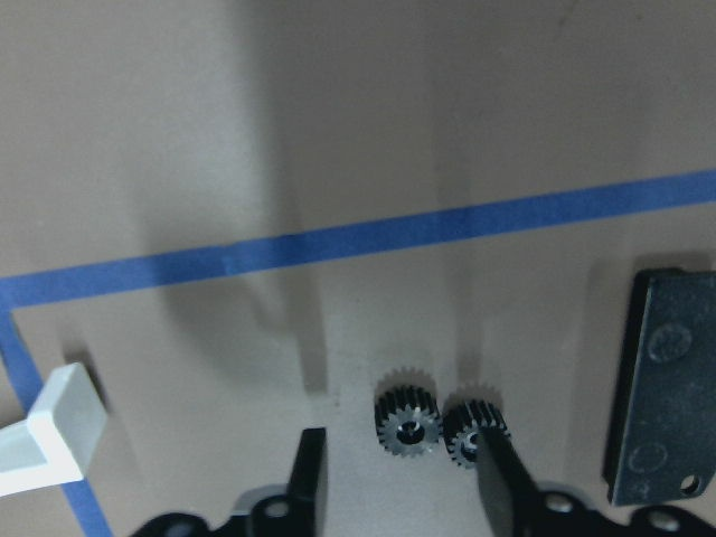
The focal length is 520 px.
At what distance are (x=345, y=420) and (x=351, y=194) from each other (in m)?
0.078

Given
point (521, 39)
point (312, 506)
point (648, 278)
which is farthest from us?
point (648, 278)

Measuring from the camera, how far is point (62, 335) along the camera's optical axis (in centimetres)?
15.8

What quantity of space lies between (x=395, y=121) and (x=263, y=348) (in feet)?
0.263

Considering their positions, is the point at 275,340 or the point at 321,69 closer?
the point at 321,69

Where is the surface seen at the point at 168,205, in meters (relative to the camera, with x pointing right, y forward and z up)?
(-0.054, 0.145, 0.018)

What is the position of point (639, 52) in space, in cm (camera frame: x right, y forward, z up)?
(7.4, 13.7, 5.8)

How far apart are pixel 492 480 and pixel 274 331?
2.98 inches

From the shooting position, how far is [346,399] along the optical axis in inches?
6.83

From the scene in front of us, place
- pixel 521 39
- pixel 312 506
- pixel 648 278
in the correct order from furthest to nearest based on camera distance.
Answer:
pixel 648 278
pixel 521 39
pixel 312 506

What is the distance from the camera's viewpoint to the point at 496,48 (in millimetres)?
134

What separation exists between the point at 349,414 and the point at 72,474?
0.085 m

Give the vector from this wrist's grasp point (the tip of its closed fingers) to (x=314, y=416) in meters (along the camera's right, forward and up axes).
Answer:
(-0.028, 0.015, 0.008)

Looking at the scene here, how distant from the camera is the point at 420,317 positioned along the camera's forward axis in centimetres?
16.3

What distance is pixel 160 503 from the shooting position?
0.610ft

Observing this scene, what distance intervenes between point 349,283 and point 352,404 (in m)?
0.044

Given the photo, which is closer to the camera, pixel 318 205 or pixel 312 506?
pixel 312 506

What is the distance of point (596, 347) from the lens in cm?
17.1

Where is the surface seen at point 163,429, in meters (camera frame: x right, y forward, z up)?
(-0.066, 0.173, -0.053)

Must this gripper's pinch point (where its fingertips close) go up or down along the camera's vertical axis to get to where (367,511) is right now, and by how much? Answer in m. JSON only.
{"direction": "down", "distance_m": 0.032}

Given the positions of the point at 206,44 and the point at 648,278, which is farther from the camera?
the point at 648,278

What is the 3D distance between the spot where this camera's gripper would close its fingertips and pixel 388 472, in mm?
30

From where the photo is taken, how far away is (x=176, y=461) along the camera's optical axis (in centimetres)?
17.9

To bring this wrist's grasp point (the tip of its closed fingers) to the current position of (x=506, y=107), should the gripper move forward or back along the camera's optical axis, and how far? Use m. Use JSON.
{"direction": "back", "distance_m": 0.020}

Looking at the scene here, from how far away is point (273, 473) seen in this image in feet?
0.603

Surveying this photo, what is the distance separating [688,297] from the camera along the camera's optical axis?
0.155 meters
